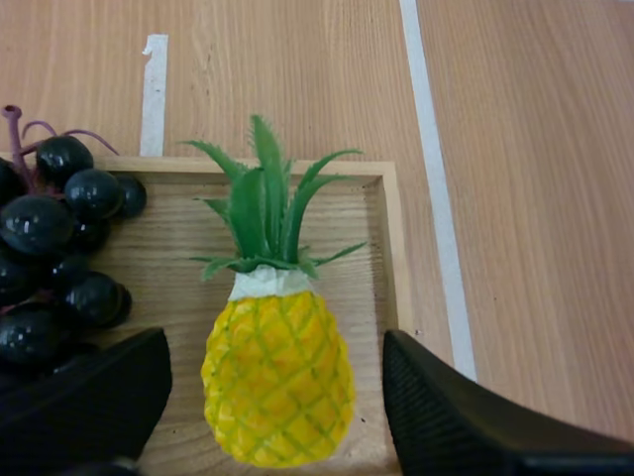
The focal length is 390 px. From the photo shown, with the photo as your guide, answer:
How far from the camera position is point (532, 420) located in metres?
0.063

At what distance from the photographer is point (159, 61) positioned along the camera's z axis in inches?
8.84

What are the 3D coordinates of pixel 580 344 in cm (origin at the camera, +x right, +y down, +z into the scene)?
(14.8, 5.9, 21.8)

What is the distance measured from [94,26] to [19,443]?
9.59 inches

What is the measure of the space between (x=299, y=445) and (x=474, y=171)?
18.7 centimetres

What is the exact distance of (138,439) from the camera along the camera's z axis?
0.318 ft

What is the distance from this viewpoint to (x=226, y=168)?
0.151 meters

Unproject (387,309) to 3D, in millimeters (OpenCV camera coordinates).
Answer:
(33, 34, 194)

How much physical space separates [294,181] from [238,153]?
0.042 m

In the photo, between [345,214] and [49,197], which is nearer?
[49,197]

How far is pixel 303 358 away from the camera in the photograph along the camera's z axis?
0.132 metres

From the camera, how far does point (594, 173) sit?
0.250 metres

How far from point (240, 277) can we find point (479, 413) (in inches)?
4.10

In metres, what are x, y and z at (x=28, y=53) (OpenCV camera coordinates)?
(-0.165, -0.106, 0.214)

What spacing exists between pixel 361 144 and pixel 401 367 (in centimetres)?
16.0

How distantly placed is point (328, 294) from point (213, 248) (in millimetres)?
62

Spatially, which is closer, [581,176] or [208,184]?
[208,184]

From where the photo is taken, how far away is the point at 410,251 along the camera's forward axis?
0.218 m

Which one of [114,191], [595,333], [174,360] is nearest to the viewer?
[114,191]

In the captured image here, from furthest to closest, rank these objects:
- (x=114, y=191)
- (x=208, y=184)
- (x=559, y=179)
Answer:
(x=559, y=179)
(x=208, y=184)
(x=114, y=191)

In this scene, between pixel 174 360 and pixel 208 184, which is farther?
pixel 208 184

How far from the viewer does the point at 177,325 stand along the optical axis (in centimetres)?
18.2

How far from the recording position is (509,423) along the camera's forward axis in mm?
62
